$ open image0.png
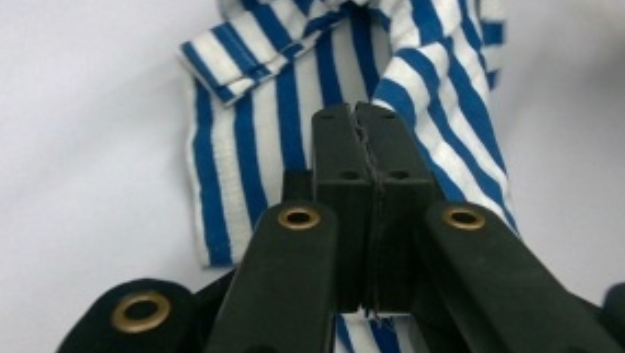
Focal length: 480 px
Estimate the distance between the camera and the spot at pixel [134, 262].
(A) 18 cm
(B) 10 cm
(A)
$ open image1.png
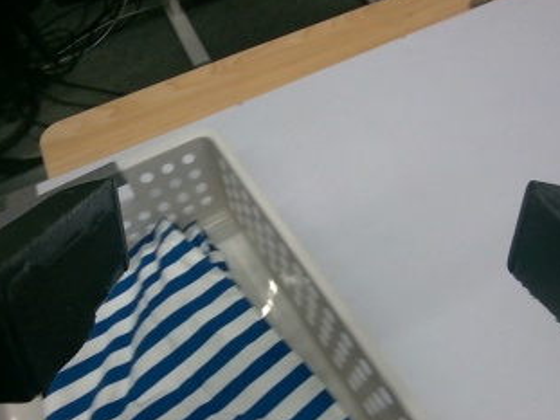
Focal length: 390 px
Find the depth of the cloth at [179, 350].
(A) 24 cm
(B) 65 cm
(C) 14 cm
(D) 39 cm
(A)
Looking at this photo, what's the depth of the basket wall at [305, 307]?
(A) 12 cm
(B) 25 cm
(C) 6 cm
(B)
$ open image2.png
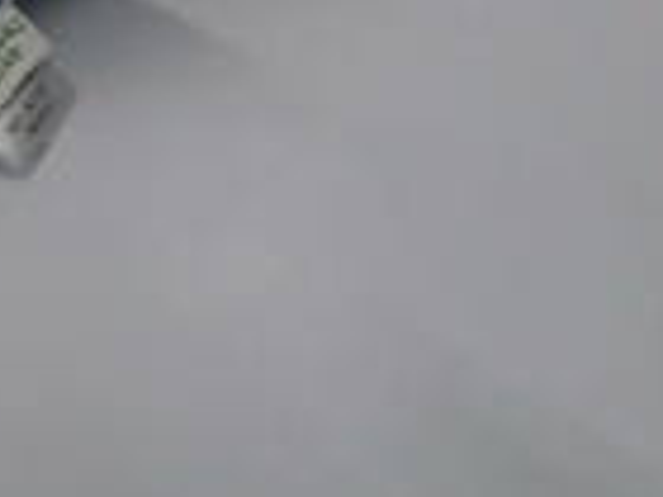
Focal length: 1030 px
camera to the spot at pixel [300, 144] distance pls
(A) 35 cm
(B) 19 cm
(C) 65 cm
(B)
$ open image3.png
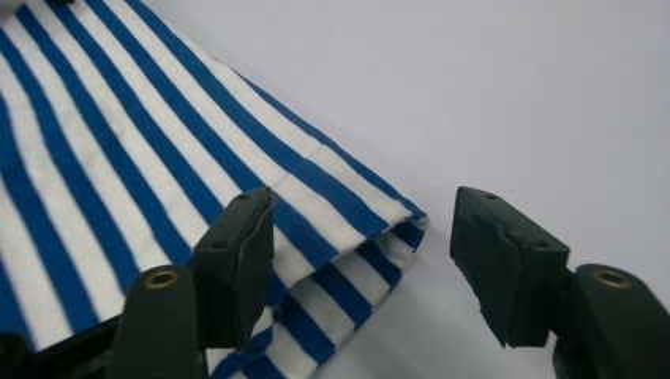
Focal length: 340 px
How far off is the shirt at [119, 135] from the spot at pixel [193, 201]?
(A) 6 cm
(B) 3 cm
(A)
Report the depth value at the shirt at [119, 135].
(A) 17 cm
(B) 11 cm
(A)
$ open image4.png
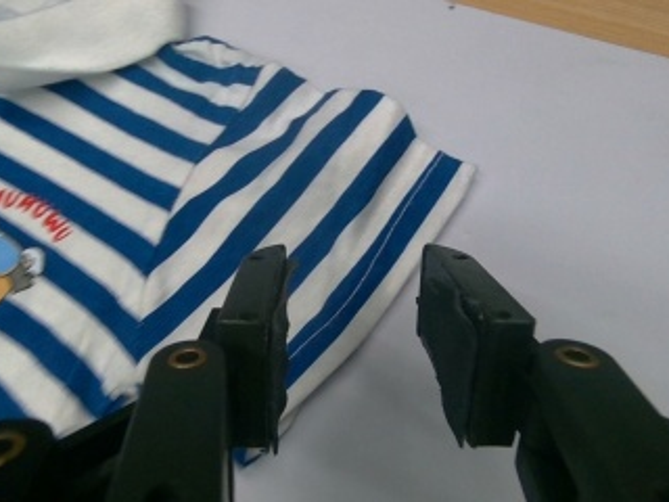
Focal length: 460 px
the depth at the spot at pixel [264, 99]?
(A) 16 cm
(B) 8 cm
(A)
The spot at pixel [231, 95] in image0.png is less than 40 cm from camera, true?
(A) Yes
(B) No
(A)
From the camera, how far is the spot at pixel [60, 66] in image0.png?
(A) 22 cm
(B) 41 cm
(A)
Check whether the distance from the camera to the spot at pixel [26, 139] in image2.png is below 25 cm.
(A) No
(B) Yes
(B)
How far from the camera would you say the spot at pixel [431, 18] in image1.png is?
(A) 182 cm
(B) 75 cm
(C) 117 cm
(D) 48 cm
(D)
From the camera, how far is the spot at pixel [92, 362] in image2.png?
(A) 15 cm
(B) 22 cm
(A)
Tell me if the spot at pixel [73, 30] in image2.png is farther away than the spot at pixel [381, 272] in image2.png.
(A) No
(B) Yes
(B)
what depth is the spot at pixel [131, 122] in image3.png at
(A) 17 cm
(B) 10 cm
(A)
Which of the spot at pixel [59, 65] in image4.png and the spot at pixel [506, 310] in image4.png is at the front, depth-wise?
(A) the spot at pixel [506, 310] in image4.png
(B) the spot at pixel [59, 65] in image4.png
(A)
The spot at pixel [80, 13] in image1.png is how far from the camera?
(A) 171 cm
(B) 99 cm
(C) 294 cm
(A)
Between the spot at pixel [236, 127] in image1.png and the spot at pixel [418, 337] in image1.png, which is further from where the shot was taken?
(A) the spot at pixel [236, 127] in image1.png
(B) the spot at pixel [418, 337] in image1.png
(A)
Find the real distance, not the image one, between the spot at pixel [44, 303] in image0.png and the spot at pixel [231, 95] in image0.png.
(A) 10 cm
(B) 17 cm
(A)
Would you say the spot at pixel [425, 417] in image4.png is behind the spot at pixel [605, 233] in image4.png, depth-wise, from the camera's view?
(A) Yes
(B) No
(B)
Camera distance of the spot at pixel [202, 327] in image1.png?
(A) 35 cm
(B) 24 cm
(B)
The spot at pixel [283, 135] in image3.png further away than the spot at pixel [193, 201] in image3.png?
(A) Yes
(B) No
(A)
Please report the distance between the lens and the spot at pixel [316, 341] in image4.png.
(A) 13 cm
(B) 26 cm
(A)
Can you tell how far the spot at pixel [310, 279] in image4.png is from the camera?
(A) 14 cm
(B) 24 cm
(A)
